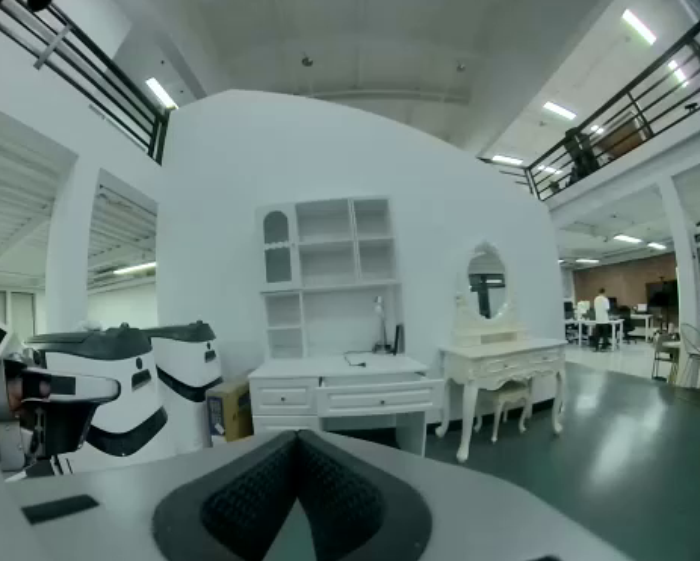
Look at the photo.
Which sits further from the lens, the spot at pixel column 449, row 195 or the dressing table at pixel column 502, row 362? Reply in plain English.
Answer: Between the dressing table at pixel column 502, row 362 and the spot at pixel column 449, row 195, the one lying at greater depth is the spot at pixel column 449, row 195.
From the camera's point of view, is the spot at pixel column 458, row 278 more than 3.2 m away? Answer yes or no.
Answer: no
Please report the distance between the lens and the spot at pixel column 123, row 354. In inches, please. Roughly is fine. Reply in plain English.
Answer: The spot at pixel column 123, row 354 sits 23 in from the camera.
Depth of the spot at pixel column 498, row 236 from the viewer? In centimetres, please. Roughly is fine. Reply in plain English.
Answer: The distance from the camera to the spot at pixel column 498, row 236 is 200 cm.
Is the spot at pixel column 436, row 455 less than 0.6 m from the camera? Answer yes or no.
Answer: no
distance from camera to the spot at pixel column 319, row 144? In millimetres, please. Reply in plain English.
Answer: In this image, the depth of the spot at pixel column 319, row 144 is roughly 1983 mm.
